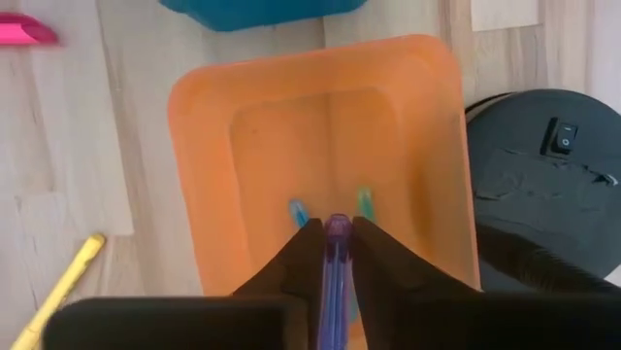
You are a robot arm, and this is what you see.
What forward distance along the tool axis separates the fingertips from the orange tray @ (203, 194)? No need to be exact. Tell me briefly.
9 cm in the pointing direction.
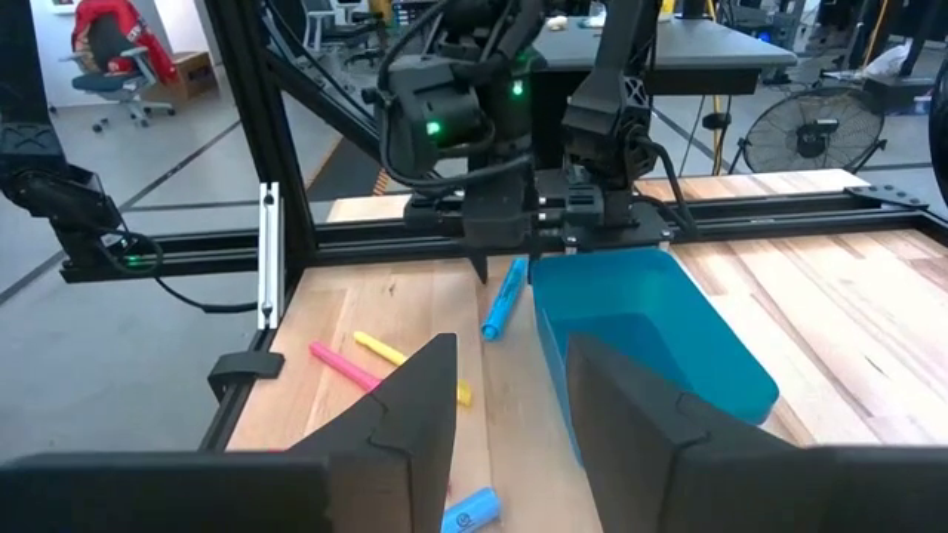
What forward distance along the tool axis separates the fingertips from the marker? No need to be exact. Tell me briefly.
33 cm in the pointing direction.
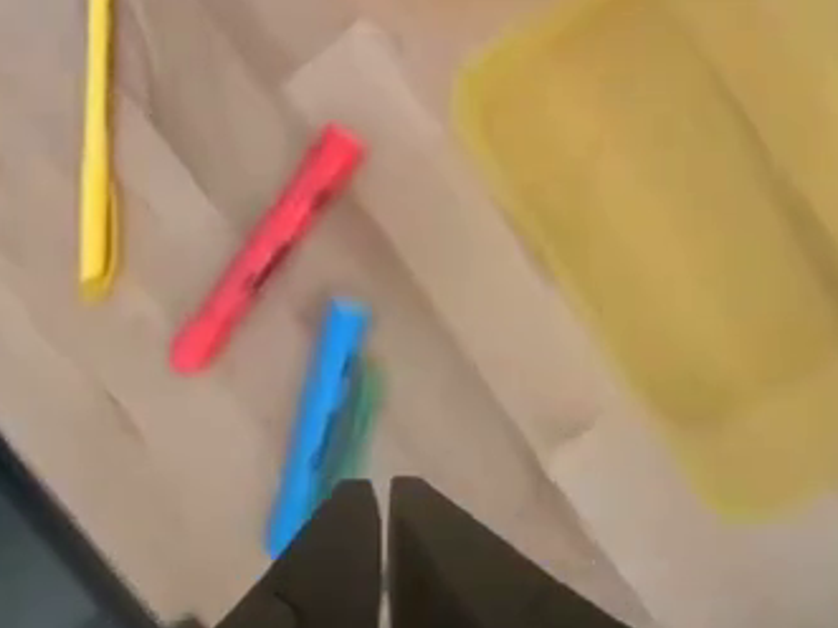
What forward distance along the tool axis separates the fingertips from the blue marker @ (317, 419)? No need to be exact. Tell me briefly.
22 cm in the pointing direction.
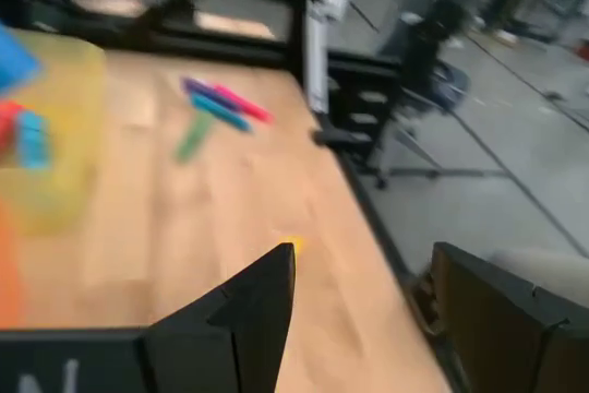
What forward distance along the tool axis separates the fingertips from the yellow tray @ (63, 120)? No need to be exact. Tell me briefly.
25 cm in the pointing direction.
